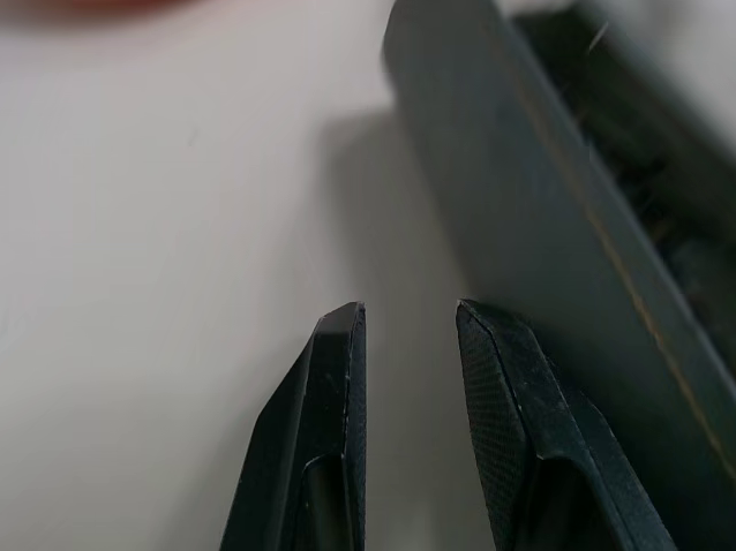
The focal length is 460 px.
Input: Please report the distance between the lens and the spot at pixel 698,329.
Output: approx. 6cm
Input: From where the camera stands, is the spot at pixel 590,263 or the spot at pixel 600,34 closer?
Output: the spot at pixel 590,263
Input: What's the range from the camera to the spot at pixel 576,408?
Output: approx. 6cm
Input: Tell me how far into the scene the spot at pixel 493,294 sits, measured from the camera.
Output: approx. 9cm
Input: Tell me the distance between the spot at pixel 493,294 and the spot at pixel 505,336.
Output: approx. 2cm
Input: What's the camera depth reading for the spot at pixel 505,336?
Output: approx. 8cm
Input: For this image, determine the depth of the spot at pixel 600,421.
Output: approx. 6cm
Input: Tell me how far it is between the spot at pixel 600,34 and the spot at pixel 590,263.
Output: approx. 7cm
